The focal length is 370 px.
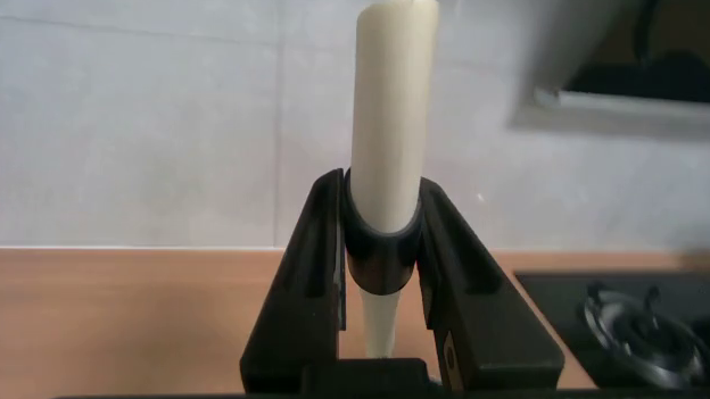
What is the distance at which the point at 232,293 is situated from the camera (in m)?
0.608

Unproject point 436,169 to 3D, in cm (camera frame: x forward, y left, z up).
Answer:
(71.9, -15.7, 5.7)

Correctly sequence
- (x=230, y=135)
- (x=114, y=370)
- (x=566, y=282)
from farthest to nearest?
(x=566, y=282), (x=230, y=135), (x=114, y=370)

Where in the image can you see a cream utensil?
(394, 85)

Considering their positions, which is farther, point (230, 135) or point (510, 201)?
point (510, 201)

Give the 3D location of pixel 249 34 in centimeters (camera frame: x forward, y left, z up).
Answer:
(54.5, 15.6, 24.4)

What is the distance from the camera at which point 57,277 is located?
0.569 m

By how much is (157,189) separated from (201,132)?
5.63 inches

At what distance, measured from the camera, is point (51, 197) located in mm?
633

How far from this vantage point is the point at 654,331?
2.263 ft

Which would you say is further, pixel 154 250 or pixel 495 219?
pixel 495 219

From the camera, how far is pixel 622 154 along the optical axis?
77.8cm

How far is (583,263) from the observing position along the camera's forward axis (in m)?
0.890

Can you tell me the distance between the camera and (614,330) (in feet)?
2.189

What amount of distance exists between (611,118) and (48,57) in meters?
0.957

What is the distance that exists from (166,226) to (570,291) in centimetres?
82.7

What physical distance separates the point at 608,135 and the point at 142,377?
903 mm

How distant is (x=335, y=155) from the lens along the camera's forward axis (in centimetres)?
67.1
